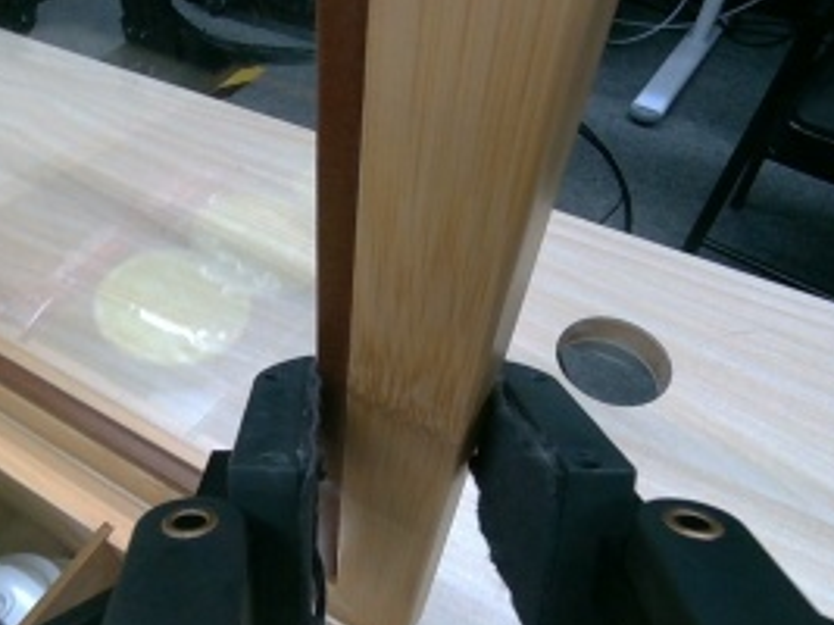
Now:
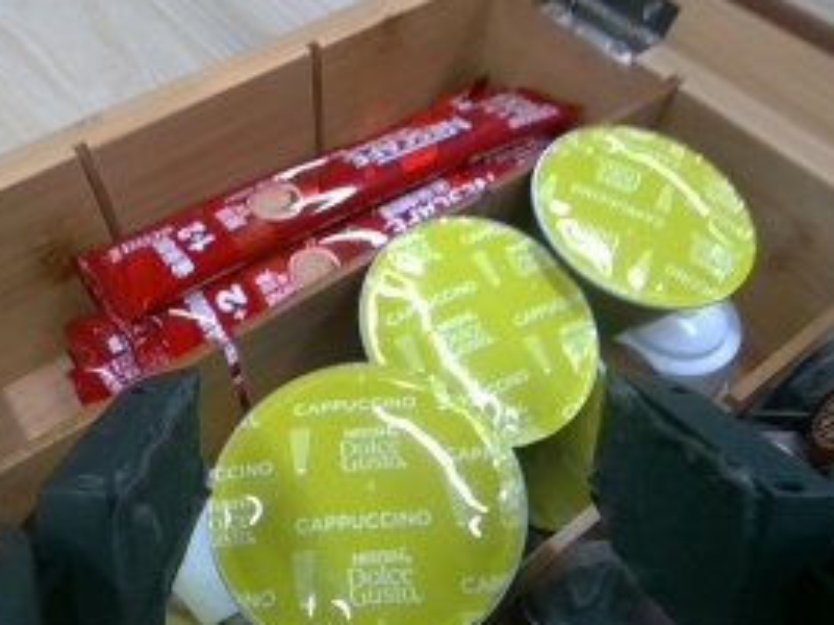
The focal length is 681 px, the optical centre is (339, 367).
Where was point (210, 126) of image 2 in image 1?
out of view
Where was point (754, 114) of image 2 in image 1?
out of view
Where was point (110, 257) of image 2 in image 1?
out of view
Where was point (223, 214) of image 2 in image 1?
out of view
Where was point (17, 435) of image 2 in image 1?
out of view
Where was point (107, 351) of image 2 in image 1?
out of view
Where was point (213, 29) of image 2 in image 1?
out of view
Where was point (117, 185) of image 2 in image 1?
out of view
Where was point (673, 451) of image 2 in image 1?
on the gripper
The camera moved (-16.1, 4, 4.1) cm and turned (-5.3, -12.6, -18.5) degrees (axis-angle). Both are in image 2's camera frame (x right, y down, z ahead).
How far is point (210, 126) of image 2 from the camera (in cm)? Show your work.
In image 1: out of view, so can't triangulate
Depth ~ 18.4 cm
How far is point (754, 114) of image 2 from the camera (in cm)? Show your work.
In image 1: out of view, so can't triangulate
Depth ~ 17.2 cm
